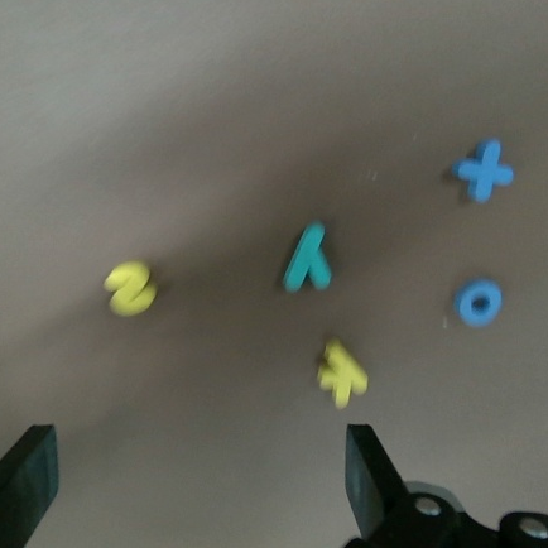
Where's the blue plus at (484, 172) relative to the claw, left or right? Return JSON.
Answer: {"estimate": "right"}
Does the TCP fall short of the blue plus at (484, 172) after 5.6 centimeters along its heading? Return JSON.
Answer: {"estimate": true}
